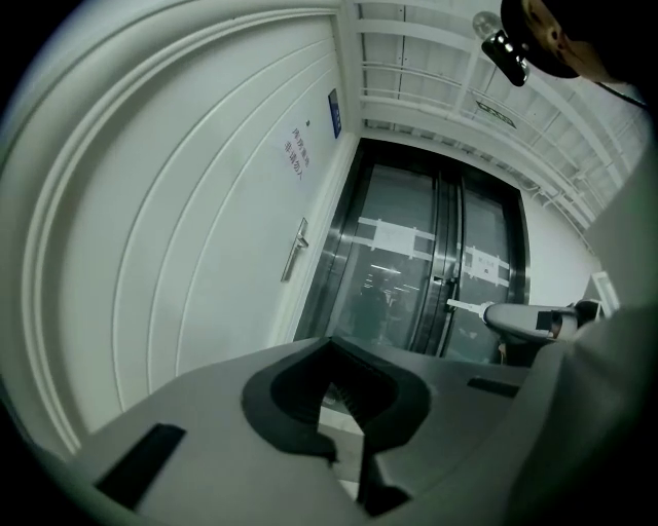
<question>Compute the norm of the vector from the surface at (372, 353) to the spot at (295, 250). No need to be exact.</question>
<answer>The distance is about 706 mm.</answer>
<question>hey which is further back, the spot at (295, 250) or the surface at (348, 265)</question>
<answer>The surface at (348, 265) is the farther one.</answer>
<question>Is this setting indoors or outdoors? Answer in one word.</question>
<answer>Indoors</answer>
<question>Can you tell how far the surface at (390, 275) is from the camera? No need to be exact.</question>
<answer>The depth is 1134 mm.</answer>
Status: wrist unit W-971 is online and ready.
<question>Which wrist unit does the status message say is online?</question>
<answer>The status message says unit W-971 is online.</answer>
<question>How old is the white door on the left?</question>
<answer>I can't tell the door's age from the photo.</answer>
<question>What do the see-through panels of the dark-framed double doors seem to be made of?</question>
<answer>They seem to be made of glass.</answer>
